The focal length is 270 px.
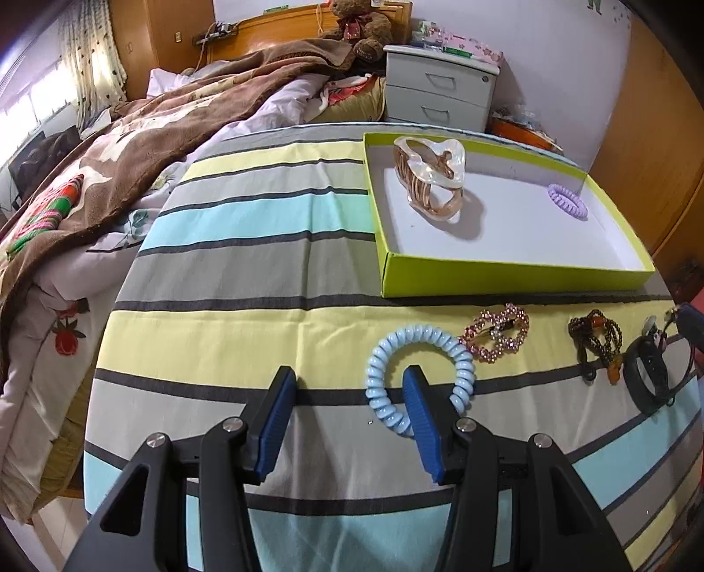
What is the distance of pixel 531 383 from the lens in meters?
0.119

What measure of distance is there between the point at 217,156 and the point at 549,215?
359mm

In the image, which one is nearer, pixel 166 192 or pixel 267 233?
pixel 267 233

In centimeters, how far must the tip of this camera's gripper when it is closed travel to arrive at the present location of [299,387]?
2.5

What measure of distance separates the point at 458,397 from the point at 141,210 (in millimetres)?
470

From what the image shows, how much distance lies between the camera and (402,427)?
10.8cm

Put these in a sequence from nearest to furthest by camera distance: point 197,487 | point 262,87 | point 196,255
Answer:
point 197,487 < point 196,255 < point 262,87

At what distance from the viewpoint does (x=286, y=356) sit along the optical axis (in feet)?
0.427

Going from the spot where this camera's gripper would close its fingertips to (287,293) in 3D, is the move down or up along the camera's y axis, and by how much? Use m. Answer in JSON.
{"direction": "up", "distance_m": 0.040}

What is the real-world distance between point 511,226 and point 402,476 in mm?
190

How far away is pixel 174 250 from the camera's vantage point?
0.567 feet

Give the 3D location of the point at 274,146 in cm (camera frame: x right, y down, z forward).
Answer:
(-8.1, -17.4, 25.7)

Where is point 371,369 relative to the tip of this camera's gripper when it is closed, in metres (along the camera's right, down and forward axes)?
(0.011, -0.004, -0.010)

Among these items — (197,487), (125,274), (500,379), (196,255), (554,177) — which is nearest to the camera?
(197,487)

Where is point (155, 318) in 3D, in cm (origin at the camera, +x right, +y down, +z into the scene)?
(-12.3, 1.0, 14.1)

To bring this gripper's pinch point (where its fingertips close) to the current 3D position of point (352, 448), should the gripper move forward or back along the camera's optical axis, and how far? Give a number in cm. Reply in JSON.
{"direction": "back", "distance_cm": 2.4}

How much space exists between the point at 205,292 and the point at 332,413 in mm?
105

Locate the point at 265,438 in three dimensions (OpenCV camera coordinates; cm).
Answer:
(-2.5, 4.2, 7.4)

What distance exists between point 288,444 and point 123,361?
0.119m

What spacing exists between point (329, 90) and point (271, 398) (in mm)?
925

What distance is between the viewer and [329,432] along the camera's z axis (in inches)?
4.36

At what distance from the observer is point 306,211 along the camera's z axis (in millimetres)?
187

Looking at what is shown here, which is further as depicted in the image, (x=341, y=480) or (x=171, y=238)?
(x=171, y=238)

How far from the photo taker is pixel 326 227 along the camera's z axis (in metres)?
0.178

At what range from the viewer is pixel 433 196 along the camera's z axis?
0.174 meters

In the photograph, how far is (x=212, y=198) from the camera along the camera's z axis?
0.678ft
